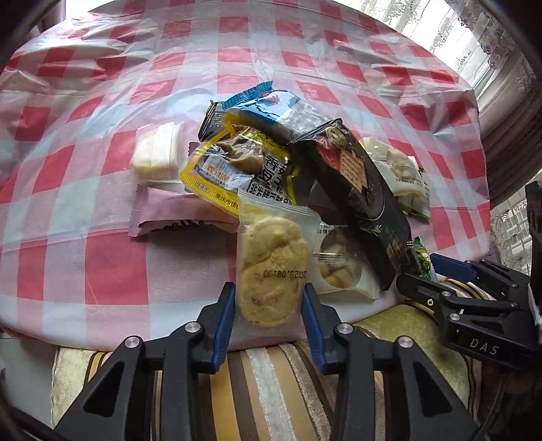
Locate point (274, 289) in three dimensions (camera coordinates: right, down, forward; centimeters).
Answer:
(0.4, 2.9, 10.6)

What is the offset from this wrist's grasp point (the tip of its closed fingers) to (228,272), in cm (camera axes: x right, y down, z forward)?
(-2.5, -1.0, 0.2)

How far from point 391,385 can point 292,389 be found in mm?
49

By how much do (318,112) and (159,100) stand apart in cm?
17.8

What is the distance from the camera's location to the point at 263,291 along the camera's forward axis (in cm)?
10.5

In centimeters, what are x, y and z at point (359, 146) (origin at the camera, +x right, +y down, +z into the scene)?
(7.0, -6.8, 13.8)

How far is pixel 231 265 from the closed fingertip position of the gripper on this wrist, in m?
0.028

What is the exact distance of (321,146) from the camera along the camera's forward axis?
11.6cm

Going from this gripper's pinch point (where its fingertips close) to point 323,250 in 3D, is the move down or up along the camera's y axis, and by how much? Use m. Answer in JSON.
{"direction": "up", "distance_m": 0.024}

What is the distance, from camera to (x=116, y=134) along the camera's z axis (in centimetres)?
15.5

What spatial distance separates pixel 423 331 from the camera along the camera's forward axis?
0.103 m

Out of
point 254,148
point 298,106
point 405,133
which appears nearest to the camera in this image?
point 254,148

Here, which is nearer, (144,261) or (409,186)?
(144,261)

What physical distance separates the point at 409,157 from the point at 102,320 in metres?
0.330

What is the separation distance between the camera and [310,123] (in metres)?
0.150

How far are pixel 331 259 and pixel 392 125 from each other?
277 millimetres

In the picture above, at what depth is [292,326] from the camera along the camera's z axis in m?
0.123

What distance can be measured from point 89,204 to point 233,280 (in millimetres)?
138

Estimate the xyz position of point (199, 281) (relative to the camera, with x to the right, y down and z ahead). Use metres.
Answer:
(-0.044, 0.030, 0.127)

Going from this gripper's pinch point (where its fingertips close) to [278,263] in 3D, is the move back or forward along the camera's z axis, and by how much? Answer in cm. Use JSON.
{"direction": "back", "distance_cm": 2.4}

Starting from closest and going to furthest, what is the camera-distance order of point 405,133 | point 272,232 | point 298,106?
point 272,232 < point 298,106 < point 405,133

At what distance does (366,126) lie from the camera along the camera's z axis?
0.760 ft

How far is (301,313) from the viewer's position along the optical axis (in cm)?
11.0

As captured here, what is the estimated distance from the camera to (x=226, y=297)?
101 millimetres

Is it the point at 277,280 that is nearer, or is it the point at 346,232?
the point at 277,280

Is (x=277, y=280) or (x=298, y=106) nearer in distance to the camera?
(x=277, y=280)

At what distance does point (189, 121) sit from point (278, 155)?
11.1 centimetres
